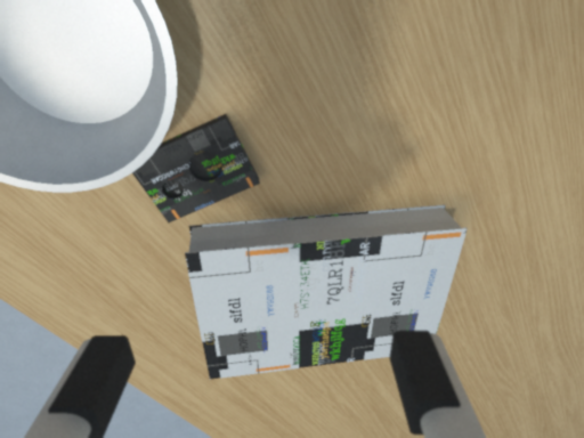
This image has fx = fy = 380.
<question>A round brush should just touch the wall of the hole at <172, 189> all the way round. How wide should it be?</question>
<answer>around 0.013 meters</answer>
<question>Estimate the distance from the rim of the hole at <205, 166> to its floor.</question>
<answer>around 0.005 meters</answer>
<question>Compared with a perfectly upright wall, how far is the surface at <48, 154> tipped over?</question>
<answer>around 16 deg</answer>
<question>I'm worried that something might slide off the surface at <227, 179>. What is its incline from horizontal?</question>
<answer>around 0 deg</answer>
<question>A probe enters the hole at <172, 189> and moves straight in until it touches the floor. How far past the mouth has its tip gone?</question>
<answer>around 0.007 meters</answer>
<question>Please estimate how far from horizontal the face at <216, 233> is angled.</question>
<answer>around 90 deg</answer>
